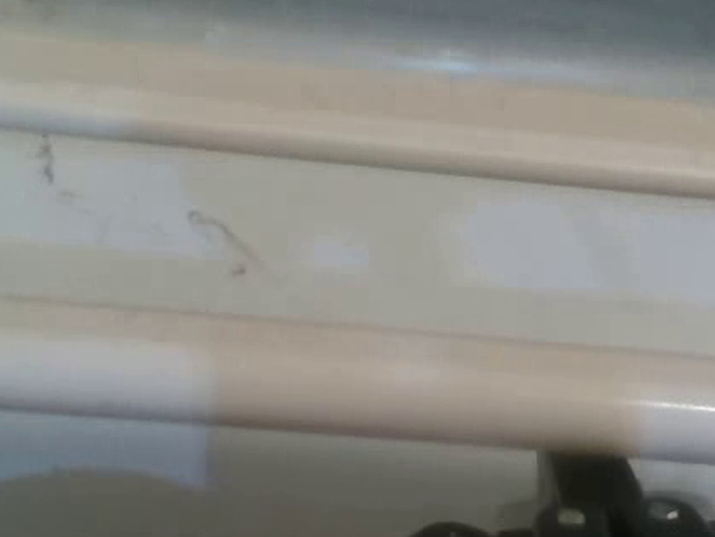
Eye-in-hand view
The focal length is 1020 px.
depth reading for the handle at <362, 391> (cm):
18
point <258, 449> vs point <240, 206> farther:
point <240, 206>
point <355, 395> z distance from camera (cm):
18
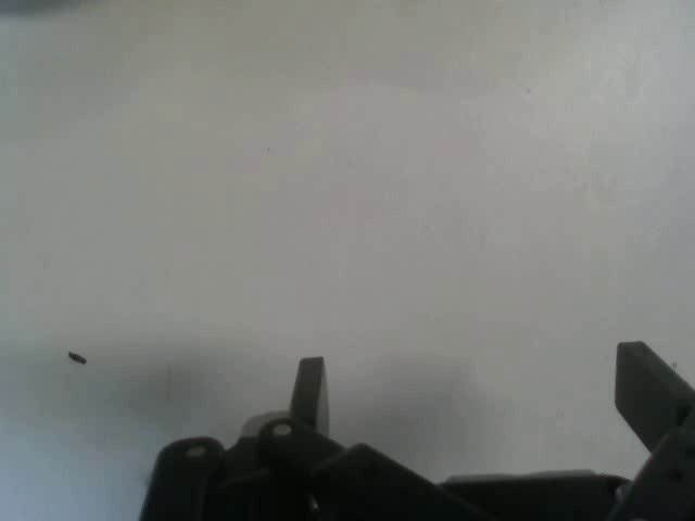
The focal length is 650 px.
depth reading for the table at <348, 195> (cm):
30
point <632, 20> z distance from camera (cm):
29
